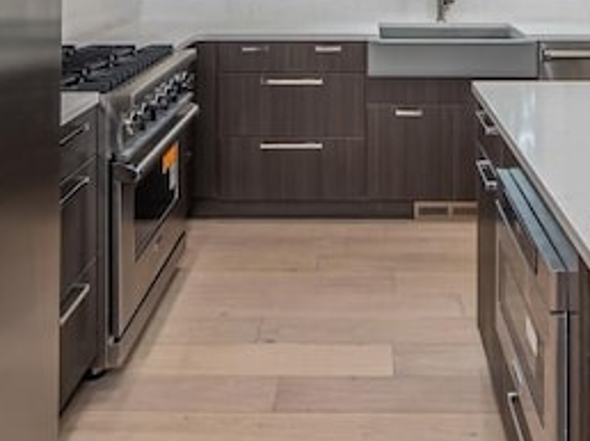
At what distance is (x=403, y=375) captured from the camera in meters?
3.38

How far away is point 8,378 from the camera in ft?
6.89

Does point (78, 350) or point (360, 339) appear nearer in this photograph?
point (78, 350)

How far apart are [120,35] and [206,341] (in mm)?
1855

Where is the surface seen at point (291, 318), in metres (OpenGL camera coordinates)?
(-0.01, -0.34, -3.98)

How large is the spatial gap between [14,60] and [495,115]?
44.5 inches

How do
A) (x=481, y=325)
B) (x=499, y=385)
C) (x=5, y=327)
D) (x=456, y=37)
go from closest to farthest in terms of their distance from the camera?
(x=5, y=327), (x=499, y=385), (x=481, y=325), (x=456, y=37)

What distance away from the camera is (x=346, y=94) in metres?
5.36

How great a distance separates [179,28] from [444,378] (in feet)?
9.13

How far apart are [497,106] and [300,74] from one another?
2.67 m

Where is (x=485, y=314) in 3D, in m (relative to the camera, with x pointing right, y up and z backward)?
(0.54, -0.26, -3.23)

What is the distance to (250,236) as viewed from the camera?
17.1ft

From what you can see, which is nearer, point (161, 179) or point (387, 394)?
point (387, 394)

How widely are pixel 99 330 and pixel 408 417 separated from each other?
91 cm

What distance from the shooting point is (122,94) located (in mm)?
3355

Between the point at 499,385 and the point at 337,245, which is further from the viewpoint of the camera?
the point at 337,245

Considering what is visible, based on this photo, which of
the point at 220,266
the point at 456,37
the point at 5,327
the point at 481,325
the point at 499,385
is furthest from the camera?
the point at 456,37

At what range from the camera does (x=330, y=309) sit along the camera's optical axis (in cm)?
409

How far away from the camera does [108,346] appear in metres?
3.34

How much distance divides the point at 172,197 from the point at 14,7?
2.21 metres

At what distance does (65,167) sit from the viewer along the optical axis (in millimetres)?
2878

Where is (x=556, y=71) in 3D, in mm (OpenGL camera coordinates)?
(1211, 686, -5168)

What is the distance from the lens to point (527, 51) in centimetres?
522
